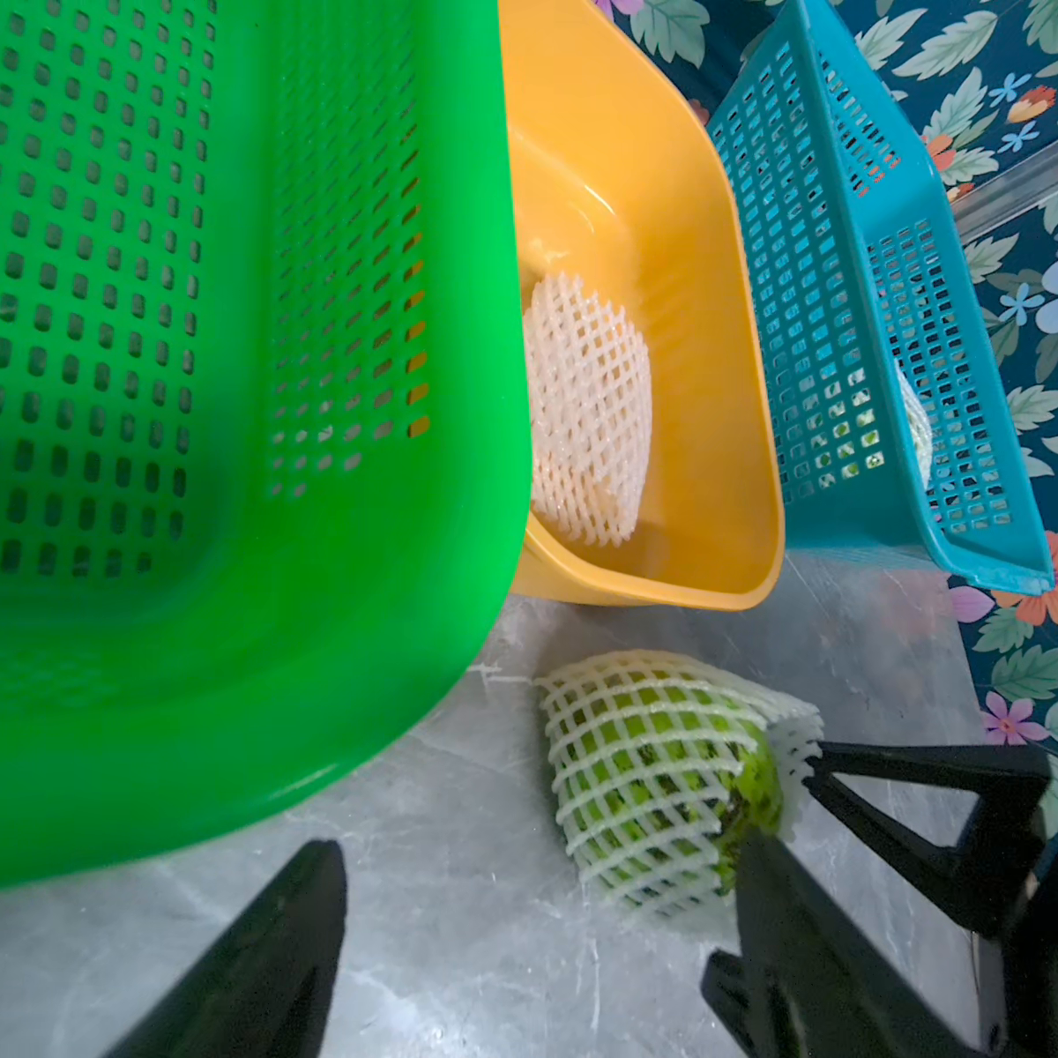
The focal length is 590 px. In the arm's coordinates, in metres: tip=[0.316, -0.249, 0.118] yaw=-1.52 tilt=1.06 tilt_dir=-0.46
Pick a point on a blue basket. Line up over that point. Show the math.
Blue basket: at (814, 137)
Going straight down, the gripper lands at: (315, 839)
Gap right in the picture ≈ 0.186 m
Gap up in the picture ≈ 0.324 m
Picture right, in the arm's axes = (cos(yaw), sin(yaw)) = (cos(-1.52), sin(-1.52)) = (0.051, -0.999)
Picture up, in the arm's axes = (-sin(yaw), cos(yaw)) = (0.999, 0.051)
Move = gap right × picture right + gap up × picture up = 0.186 × (0.051, -0.999) + 0.324 × (0.999, 0.051) = (0.333, -0.169) m
New position = tip + move = (0.316, -0.249) + (0.333, -0.169) = (0.649, -0.418) m
Length of the move = √(0.333² + (-0.169)²) = 0.373 m
Lined up already (within 0.02 m)? 0.373 ≥ 0.02, so no
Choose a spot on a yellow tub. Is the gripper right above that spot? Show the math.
Yellow tub: at (620, 185)
Going straight down, the gripper lands at: (315, 839)
Gap right in the picture ≈ 0.109 m
Gap up in the picture ≈ 0.300 m
Picture right, in the arm's axes = (cos(yaw), sin(yaw)) = (cos(-1.52), sin(-1.52)) = (0.051, -0.999)
Picture up, in the arm's axes = (-sin(yaw), cos(yaw)) = (0.999, 0.051)
Move = gap right × picture right + gap up × picture up = 0.109 × (0.051, -0.999) + 0.300 × (0.999, 0.051) = (0.305, -0.094) m
New position = tip + move = (0.316, -0.249) + (0.305, -0.094) = (0.621, -0.343) m
Length of the move = √(0.305² + (-0.094)²) = 0.319 m
Lined up (within 0.02 m)? 0.319 ≥ 0.02, so no
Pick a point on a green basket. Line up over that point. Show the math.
Green basket: at (132, 402)
Going straight down, the gripper lands at: (315, 839)
Gap right in the picture ≈ -0.068 m
Gap up in the picture ≈ 0.103 m
Picture right, in the arm's axes = (cos(yaw), sin(yaw)) = (cos(-1.52), sin(-1.52)) = (0.051, -0.999)
Picture up, in the arm's axes = (-sin(yaw), cos(yaw)) = (0.999, 0.051)
Move = gap right × picture right + gap up × picture up = -0.068 × (0.051, -0.999) + 0.103 × (0.999, 0.051) = (0.099, 0.073) m
New position = tip + move = (0.316, -0.249) + (0.099, 0.073) = (0.415, -0.176) m
Length of the move = √(0.099² + 0.073²) = 0.123 m
Lined up already (within 0.02 m)? 0.123 ≥ 0.02, so no
